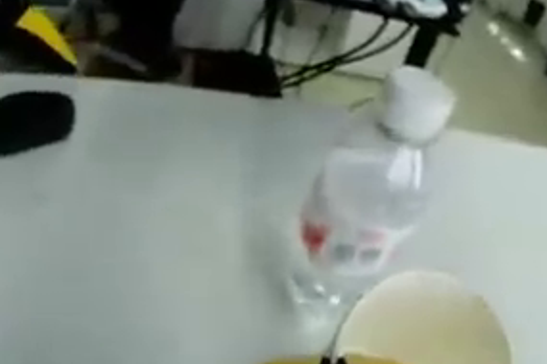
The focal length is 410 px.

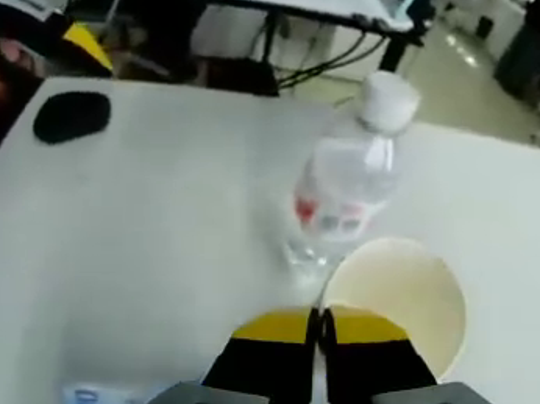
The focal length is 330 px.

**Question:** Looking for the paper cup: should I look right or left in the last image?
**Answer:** Right

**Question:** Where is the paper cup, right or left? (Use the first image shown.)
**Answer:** Right

